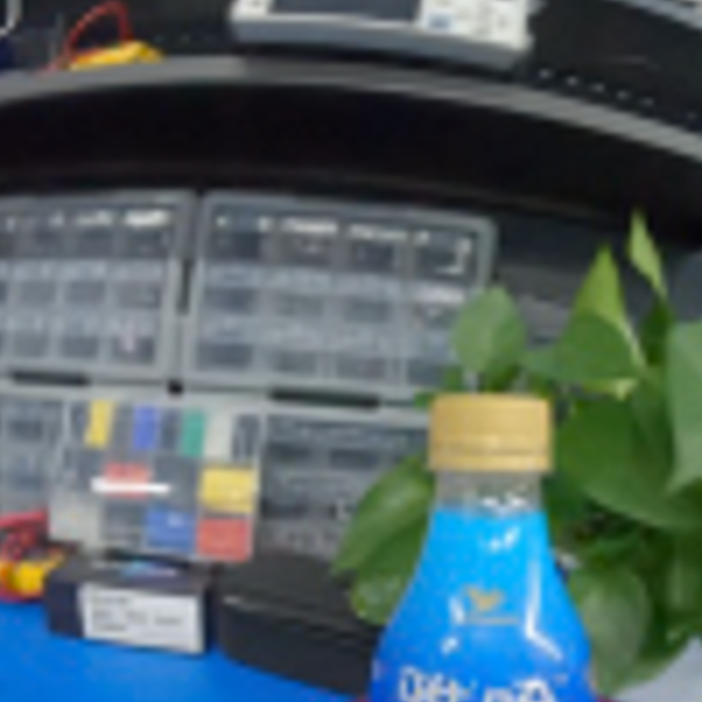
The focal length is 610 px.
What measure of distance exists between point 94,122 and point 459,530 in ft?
1.851

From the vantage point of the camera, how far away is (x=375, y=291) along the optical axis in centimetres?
56.8

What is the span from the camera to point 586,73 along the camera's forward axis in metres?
0.710

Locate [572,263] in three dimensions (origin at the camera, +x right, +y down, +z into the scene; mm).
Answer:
(276, -119, 744)

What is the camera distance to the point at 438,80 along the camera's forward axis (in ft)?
1.421

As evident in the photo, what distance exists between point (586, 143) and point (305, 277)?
0.274 metres

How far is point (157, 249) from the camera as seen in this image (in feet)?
1.872

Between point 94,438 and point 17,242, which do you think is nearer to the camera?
point 94,438

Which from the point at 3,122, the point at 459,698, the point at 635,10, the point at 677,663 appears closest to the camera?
the point at 459,698

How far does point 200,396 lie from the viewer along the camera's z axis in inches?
22.30

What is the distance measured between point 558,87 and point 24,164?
69.3 cm

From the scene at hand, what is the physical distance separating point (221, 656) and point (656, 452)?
35.4 cm

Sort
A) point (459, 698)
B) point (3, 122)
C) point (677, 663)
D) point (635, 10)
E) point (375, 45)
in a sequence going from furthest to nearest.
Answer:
point (635, 10), point (3, 122), point (375, 45), point (677, 663), point (459, 698)

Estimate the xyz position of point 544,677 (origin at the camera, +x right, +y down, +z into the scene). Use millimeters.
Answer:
(33, 58, 95)

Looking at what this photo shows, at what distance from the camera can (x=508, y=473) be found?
11.2cm

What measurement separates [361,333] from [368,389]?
5.2cm

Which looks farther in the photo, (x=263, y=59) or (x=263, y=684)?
(x=263, y=59)

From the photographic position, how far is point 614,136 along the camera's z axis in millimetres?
436

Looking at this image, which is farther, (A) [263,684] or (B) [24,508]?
(B) [24,508]

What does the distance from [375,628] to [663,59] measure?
0.690 meters

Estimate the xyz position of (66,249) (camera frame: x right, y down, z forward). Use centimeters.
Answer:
(-29.4, -11.3, 57.3)

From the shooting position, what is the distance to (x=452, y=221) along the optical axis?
0.567 m

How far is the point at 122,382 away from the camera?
0.570m
